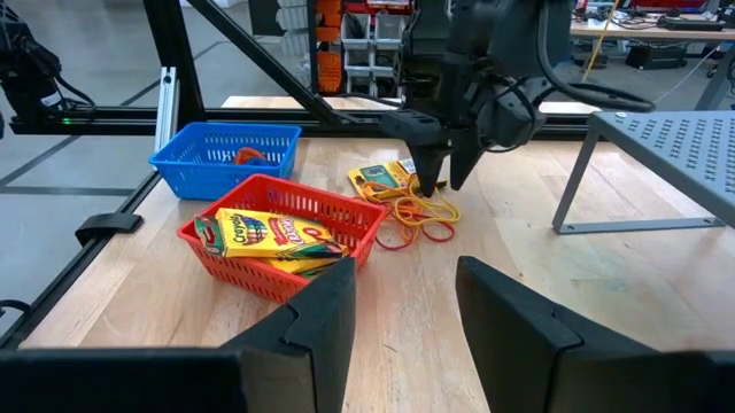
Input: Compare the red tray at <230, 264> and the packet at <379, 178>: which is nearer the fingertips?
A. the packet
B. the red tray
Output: B
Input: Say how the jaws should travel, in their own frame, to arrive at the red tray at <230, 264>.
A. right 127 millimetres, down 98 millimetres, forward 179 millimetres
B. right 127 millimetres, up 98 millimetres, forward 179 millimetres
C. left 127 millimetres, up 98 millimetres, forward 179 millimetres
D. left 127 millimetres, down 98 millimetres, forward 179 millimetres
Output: D
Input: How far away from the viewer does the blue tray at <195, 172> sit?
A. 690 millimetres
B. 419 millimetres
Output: B
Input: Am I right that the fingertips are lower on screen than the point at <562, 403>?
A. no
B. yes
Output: A
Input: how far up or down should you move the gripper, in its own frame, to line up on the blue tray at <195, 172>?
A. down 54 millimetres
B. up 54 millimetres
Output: A
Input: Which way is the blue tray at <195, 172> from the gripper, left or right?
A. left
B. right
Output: A
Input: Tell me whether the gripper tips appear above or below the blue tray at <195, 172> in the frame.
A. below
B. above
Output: A
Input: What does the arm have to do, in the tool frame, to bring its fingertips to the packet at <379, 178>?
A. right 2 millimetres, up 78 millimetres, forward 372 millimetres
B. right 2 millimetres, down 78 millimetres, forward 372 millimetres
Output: B
